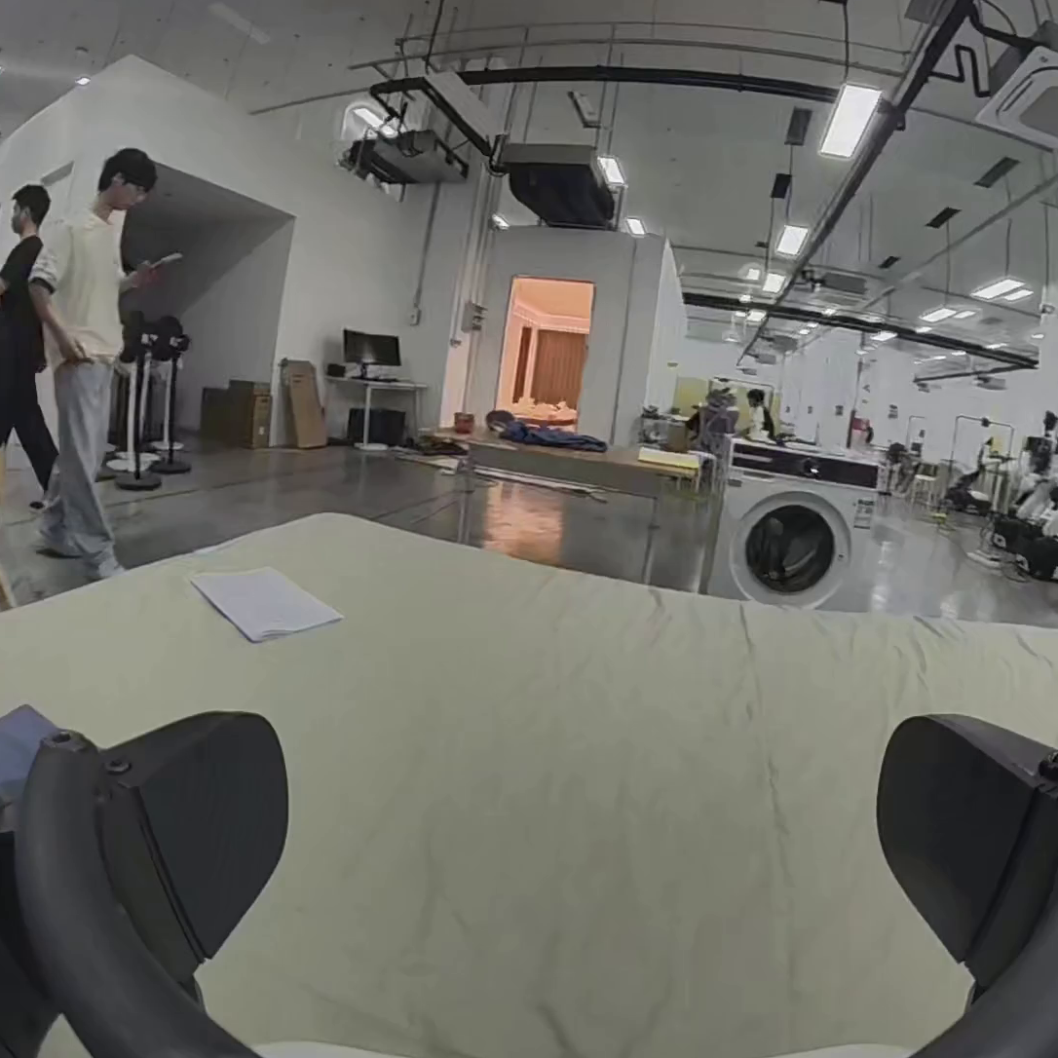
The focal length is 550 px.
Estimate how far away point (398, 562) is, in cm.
100.8
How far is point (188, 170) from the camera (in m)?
3.389
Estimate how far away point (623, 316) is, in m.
6.914
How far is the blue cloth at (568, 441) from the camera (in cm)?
204.7
